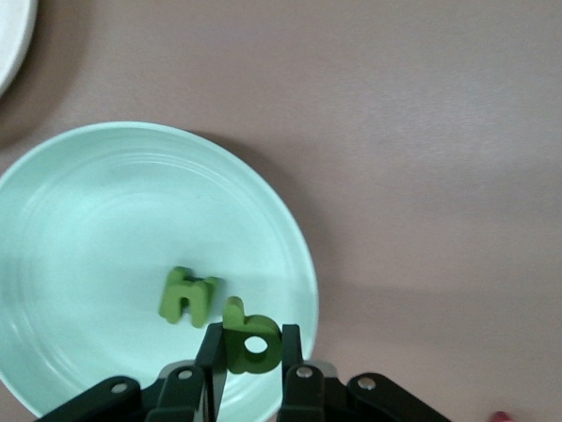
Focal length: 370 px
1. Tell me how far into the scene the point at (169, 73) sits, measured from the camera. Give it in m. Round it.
About 0.21 m
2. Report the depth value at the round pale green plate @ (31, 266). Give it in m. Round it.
About 0.22 m
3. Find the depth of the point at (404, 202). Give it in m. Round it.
About 0.21 m
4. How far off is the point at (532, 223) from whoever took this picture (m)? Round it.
About 0.21 m
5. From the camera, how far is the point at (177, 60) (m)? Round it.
About 0.21 m
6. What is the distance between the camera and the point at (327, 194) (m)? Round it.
About 0.22 m
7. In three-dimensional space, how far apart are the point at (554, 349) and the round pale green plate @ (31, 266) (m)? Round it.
About 0.33 m
